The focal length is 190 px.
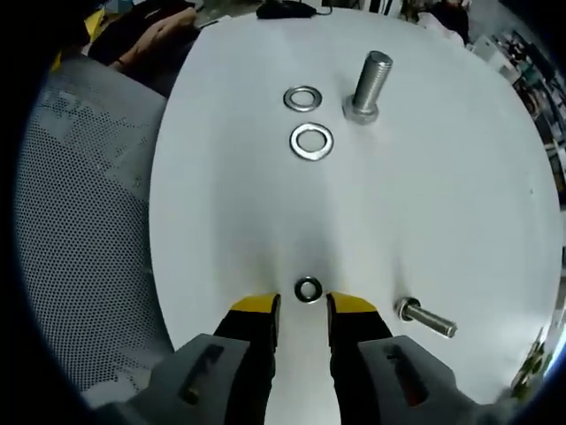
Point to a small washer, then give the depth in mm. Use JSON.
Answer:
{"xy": [308, 289], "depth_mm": 127}

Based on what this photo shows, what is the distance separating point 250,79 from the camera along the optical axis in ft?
0.546

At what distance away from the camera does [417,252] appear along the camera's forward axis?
128mm

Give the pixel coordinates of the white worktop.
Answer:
[460, 195]

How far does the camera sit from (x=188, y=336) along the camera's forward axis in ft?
0.392

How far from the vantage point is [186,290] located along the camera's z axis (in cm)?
12.8

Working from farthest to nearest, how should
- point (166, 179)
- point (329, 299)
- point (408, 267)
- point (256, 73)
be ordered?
point (256, 73)
point (166, 179)
point (408, 267)
point (329, 299)

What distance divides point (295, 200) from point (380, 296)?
0.328 feet

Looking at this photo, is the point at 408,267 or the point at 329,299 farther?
the point at 408,267

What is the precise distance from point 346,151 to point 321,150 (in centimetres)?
2.1

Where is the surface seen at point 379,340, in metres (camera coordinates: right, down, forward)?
(0.036, 0.056, 0.061)

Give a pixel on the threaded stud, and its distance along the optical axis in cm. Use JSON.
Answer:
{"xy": [369, 81], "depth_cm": 10.5}

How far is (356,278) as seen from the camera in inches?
5.00

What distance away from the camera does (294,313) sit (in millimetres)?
124

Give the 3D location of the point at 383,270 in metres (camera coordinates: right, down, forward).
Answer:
(0.067, 0.045, 0.127)

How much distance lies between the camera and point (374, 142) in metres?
0.147

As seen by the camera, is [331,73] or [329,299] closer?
[329,299]

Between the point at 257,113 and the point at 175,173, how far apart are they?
9.6 centimetres

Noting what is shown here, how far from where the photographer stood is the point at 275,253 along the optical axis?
13.2cm

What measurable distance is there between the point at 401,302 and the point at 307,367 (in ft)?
0.307
